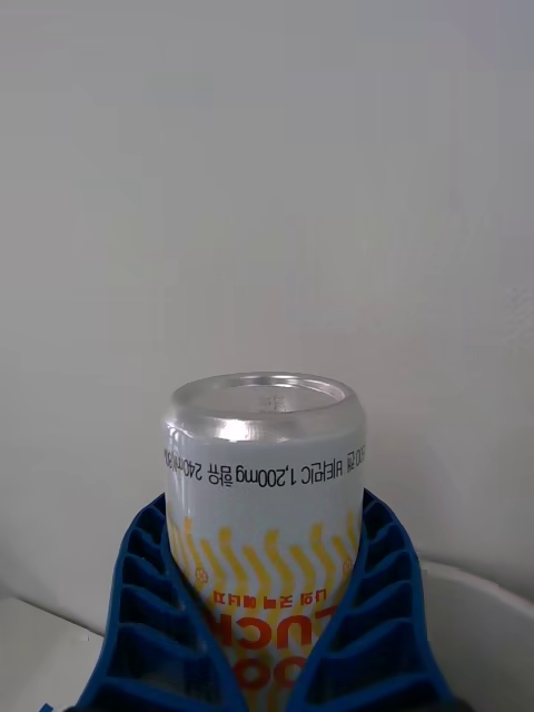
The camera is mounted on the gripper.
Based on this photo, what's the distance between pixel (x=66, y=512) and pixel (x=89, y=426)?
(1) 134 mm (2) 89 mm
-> 1
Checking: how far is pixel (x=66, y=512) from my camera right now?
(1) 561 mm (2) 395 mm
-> 2
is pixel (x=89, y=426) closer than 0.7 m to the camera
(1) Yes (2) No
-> 1
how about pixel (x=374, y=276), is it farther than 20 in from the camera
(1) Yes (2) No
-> 2
